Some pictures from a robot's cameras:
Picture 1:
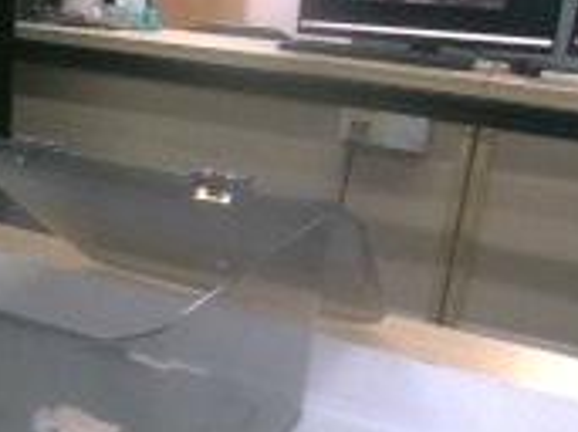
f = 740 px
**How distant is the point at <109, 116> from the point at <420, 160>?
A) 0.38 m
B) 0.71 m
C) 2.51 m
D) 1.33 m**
B) 0.71 m

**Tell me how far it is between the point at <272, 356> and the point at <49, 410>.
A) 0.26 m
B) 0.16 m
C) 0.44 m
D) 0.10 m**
D) 0.10 m

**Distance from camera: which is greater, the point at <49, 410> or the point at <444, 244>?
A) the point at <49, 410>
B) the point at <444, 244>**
B) the point at <444, 244>

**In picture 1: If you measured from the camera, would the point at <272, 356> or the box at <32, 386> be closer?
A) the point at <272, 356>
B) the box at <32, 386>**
B) the box at <32, 386>

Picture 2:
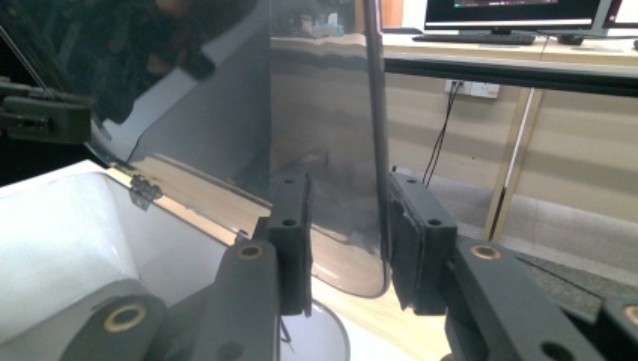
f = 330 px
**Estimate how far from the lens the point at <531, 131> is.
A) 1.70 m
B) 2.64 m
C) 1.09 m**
C) 1.09 m

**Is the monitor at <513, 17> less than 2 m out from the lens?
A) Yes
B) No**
A) Yes

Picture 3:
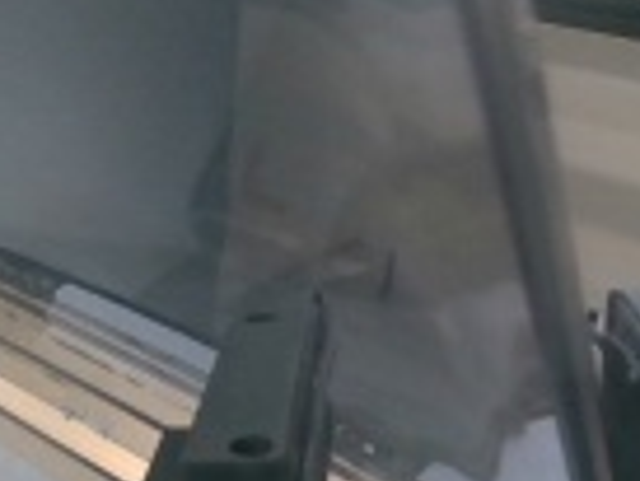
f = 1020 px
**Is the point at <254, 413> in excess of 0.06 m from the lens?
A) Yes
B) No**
A) Yes

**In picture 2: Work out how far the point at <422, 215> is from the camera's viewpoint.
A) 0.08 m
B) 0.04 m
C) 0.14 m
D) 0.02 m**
A) 0.08 m

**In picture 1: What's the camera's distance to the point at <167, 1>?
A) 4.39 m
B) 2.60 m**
A) 4.39 m

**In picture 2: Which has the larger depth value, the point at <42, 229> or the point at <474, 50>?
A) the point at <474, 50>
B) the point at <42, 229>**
A) the point at <474, 50>

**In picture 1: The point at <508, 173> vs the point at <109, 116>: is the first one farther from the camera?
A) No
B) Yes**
A) No

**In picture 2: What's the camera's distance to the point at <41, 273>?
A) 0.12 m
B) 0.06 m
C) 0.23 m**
C) 0.23 m

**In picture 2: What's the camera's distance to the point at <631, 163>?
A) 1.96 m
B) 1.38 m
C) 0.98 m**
C) 0.98 m

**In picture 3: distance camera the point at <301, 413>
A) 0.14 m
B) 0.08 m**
B) 0.08 m

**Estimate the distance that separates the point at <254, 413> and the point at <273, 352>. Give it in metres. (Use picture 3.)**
0.01 m

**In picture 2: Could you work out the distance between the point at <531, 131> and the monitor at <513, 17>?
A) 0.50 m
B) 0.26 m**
A) 0.50 m

